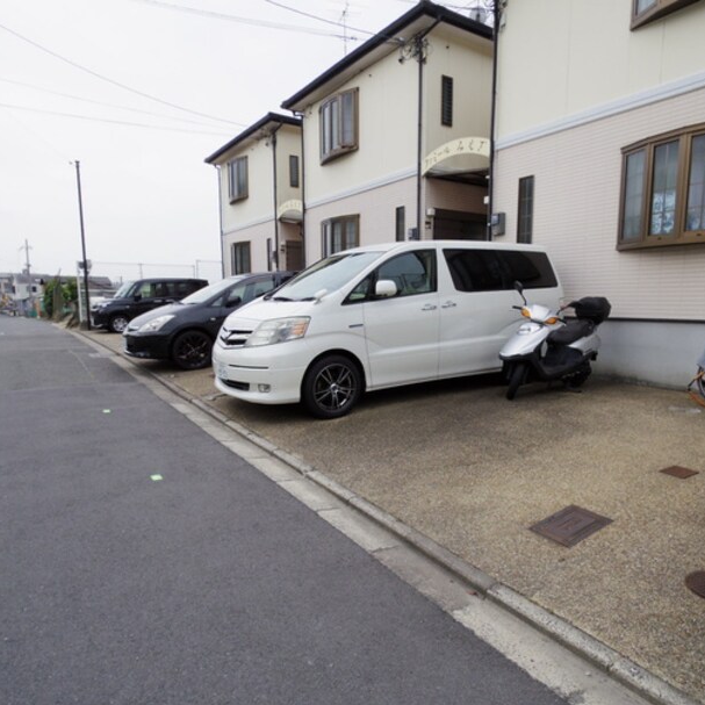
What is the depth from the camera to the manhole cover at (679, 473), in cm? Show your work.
Edges: (659, 470), (698, 473)
Physical span parallel to the image plane ≈ 30.0 cm
Span in the image = √((698 − 659)² + (473 − 470)²) = 39 px
Focal length ≈ 540 px
Distance = focal length × physical span / span in the image = 540 × 30.0 / 39 = 415.4 cm
